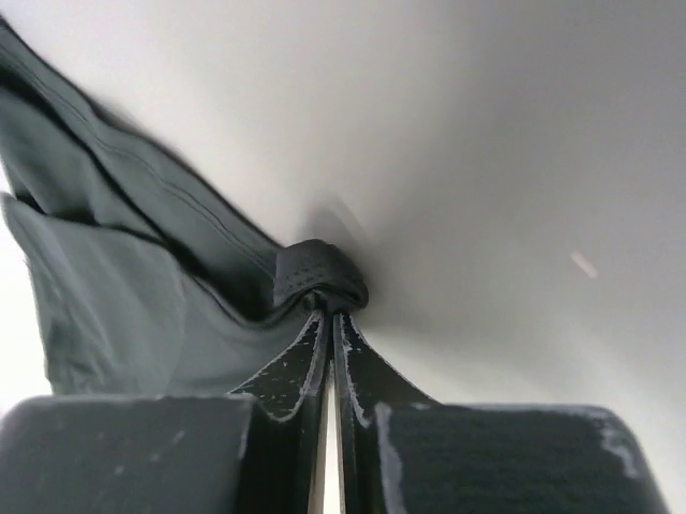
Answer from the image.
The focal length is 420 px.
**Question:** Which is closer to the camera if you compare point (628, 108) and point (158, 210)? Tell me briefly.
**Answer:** point (628, 108)

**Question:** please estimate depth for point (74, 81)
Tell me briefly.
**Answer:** Somewhere near 175 mm.

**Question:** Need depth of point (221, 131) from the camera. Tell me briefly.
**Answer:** About 144 mm.

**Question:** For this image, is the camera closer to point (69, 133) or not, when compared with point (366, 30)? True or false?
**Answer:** false

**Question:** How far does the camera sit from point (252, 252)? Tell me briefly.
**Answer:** Roughly 157 mm.

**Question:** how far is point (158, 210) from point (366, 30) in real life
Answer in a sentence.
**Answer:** It comes to 115 mm.

